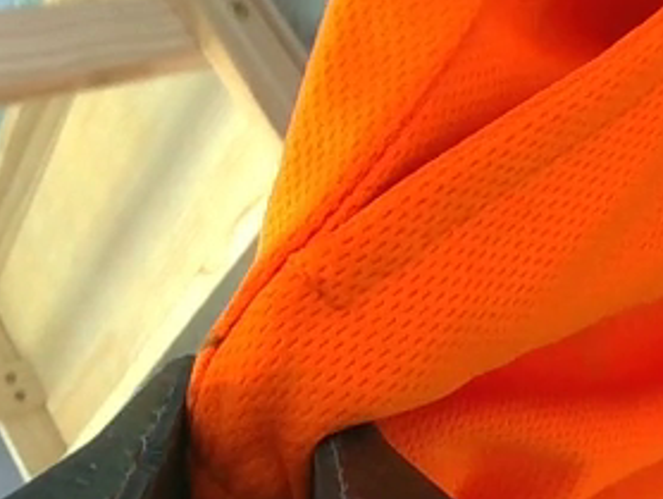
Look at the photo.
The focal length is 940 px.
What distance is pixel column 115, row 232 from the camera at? It's 729 millimetres away.
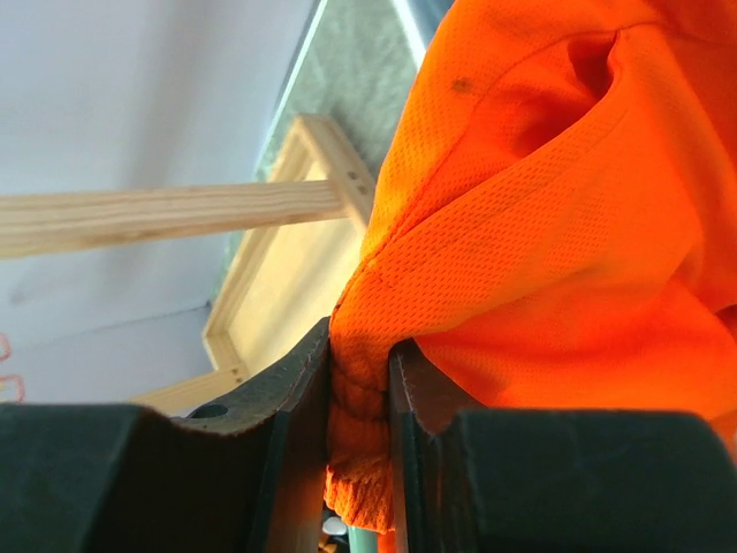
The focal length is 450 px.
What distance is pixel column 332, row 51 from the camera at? It's 561 millimetres away.
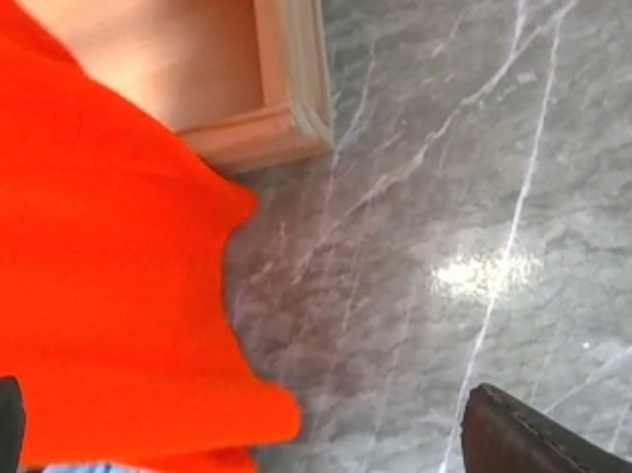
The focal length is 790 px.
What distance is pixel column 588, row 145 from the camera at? It's 394 millimetres away.
